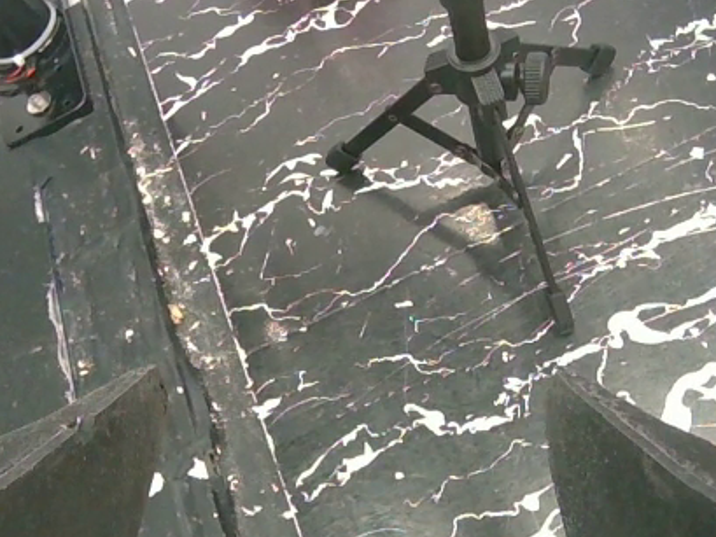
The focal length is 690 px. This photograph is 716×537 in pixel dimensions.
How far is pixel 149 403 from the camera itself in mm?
139

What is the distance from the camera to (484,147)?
1.123ft

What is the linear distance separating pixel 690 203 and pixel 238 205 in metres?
0.246

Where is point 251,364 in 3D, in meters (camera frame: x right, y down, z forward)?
(-0.056, 0.051, 0.361)

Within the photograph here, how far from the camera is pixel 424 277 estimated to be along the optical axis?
356mm

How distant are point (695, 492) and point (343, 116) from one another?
14.30 inches

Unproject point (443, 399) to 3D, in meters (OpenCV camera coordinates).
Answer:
(0.041, 0.062, 0.323)

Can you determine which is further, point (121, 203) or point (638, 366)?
point (121, 203)

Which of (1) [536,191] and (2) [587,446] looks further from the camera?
(1) [536,191]

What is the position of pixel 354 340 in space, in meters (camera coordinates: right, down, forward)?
(-0.002, 0.037, 0.351)

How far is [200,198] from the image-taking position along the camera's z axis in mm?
424

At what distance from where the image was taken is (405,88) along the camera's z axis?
0.418m

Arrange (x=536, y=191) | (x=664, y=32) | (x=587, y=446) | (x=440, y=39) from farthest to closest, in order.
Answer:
(x=440, y=39)
(x=664, y=32)
(x=536, y=191)
(x=587, y=446)

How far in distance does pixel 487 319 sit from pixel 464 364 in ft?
0.084

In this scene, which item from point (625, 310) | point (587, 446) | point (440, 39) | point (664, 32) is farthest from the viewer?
point (440, 39)

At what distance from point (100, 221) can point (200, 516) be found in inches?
8.16

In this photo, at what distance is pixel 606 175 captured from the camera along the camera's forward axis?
0.354 m

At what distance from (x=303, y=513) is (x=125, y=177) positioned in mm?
258

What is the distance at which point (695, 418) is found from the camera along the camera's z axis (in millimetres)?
289

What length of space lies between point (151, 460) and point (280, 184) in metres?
0.285

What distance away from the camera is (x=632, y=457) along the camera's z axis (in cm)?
9.9

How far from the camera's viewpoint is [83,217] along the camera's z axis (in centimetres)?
44.7
